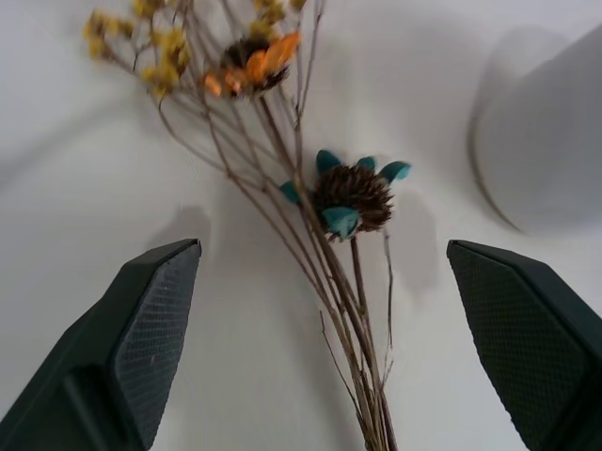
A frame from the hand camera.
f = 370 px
If you measured from the camera, would the spot at pixel x=118, y=420 or the spot at pixel x=394, y=264 be closer?
[a] the spot at pixel x=118, y=420
[b] the spot at pixel x=394, y=264
-> a
Find the depth of the spot at pixel x=246, y=208.
[a] 5.4 in
[b] 3.3 in
[c] 2.0 in
[d] 1.2 in
-> a
please estimate depth for the spot at pixel x=179, y=45
[a] 22.5 in
[b] 8.7 in
[c] 14.0 in
[d] 5.4 in
-> d
